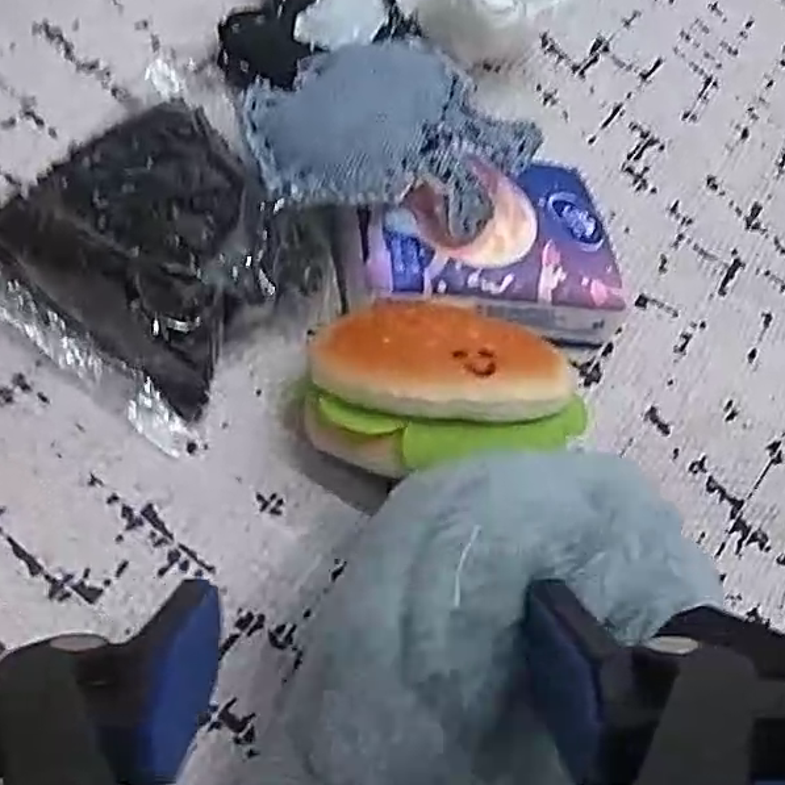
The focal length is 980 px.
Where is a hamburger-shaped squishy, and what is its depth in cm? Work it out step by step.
Location: (412, 384)
Edges: (307, 405), (566, 359)
Span in pixels = √((566 − 307)² + (405 − 359)²) = 263 px
Physical span ≈ 5.4 cm
Depth = focal length × physical span / span in pixels = 980 × 5.4 / 263 = 20.1 cm
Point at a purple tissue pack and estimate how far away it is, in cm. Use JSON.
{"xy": [543, 271], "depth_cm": 23.3}
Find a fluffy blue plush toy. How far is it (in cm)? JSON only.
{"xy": [404, 746], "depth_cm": 13.8}
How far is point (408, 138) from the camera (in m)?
0.219
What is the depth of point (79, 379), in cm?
20.1
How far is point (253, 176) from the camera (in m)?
0.213
